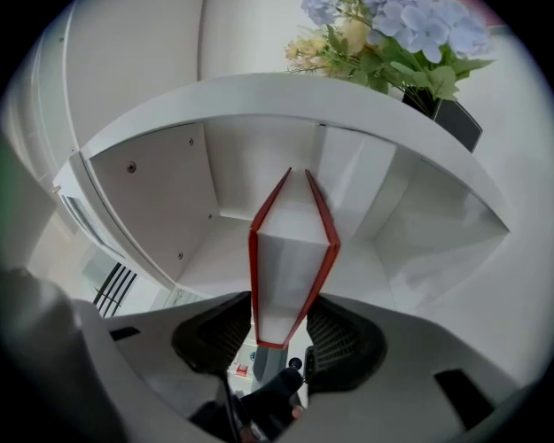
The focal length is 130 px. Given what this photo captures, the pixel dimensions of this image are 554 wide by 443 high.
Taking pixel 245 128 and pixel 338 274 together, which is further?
pixel 338 274

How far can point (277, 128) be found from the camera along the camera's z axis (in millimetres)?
229

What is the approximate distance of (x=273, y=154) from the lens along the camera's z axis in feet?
0.869

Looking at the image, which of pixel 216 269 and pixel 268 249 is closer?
pixel 268 249

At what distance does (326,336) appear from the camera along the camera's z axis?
6.2cm

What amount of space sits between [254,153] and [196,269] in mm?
276

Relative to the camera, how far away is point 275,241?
0.180 ft

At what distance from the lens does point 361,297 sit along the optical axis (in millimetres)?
237

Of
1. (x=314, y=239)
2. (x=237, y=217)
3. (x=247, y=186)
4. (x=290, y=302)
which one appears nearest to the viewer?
(x=314, y=239)

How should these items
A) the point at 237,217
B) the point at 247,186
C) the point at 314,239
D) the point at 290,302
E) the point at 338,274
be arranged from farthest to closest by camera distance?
the point at 237,217 → the point at 247,186 → the point at 338,274 → the point at 290,302 → the point at 314,239

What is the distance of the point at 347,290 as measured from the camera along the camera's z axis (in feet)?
0.816

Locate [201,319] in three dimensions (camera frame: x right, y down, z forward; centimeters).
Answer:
(-3.3, 4.2, 4.6)

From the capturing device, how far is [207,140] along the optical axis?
25.4cm

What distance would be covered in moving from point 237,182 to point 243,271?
209 mm

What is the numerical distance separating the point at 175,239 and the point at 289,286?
0.248 metres

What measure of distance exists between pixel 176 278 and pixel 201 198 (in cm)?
18.2

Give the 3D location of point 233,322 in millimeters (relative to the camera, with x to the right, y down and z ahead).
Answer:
(-26, 61, 68)

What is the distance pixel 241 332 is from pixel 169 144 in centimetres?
25.9

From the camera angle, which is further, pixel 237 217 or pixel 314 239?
pixel 237 217

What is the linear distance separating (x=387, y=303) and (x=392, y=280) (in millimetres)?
56

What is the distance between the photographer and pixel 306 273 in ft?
0.198

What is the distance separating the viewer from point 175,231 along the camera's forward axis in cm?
21.7

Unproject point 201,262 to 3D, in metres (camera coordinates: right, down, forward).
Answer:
(-0.165, 0.090, 0.265)
